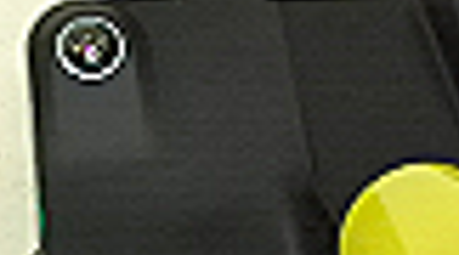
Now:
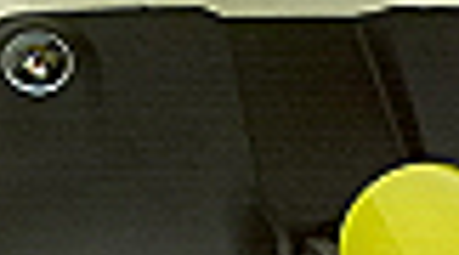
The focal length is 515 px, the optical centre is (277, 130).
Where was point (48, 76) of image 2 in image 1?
[100, 59]
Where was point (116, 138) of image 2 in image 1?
[168, 124]
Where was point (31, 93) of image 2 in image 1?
[83, 77]
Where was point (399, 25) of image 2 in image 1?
out of view
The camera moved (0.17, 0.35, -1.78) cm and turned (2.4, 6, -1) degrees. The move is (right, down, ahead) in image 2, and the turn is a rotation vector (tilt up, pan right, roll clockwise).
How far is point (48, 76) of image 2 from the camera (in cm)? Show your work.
Match in image 1: (100, 59)
Lens distortion: small
Corrected for the turn = (100, 59) rotated by (-2.4, -6, 1) degrees = (39, 75)
Disparity in x = 39 - 48 = -9 px, too small to triangulate
Depth by eye: about 42.9 cm
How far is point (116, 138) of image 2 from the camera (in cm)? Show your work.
Match in image 1: (168, 124)
Lens distortion: small
Corrected for the turn = (168, 124) rotated by (-2.4, -6, 1) degrees = (110, 143)
Disparity in x = 110 - 116 = -6 px, too small to triangulate
Depth by eye: about 43.5 cm
